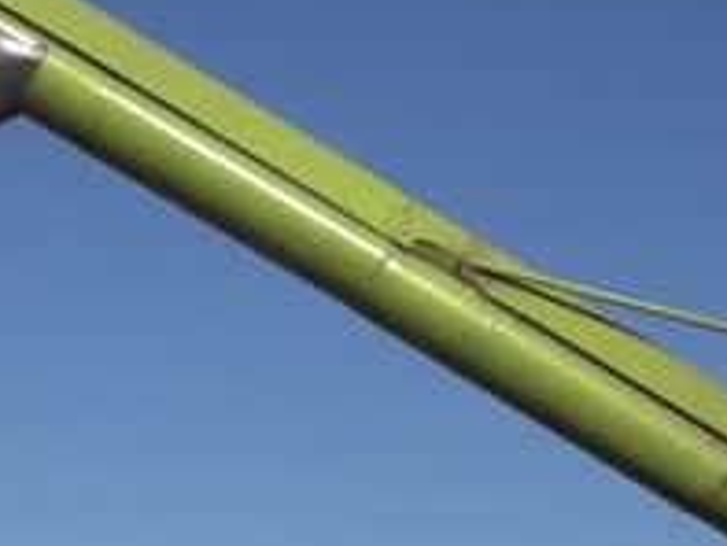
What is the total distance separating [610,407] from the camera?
306 inches

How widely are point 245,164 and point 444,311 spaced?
776 millimetres

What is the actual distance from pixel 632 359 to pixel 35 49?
2.11 m

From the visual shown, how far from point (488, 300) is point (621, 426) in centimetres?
57

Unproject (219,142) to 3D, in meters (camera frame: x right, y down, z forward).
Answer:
(-0.45, -0.41, 7.89)

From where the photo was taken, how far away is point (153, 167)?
7.87 metres

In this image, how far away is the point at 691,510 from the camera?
7.79 m

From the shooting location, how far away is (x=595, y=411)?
7.76 m

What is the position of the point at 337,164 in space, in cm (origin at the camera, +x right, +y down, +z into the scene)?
(-8, -35, 799)

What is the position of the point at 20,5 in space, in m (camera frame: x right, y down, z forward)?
(-1.09, -0.85, 7.93)

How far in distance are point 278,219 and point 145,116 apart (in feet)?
1.75

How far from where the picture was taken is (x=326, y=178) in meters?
7.93

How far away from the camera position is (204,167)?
7.84 m

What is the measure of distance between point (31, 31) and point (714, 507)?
2592 mm

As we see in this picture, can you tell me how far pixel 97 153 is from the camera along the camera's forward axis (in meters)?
7.93

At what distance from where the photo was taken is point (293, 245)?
784cm

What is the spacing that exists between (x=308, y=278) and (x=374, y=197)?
33 cm

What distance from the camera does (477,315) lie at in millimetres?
7813
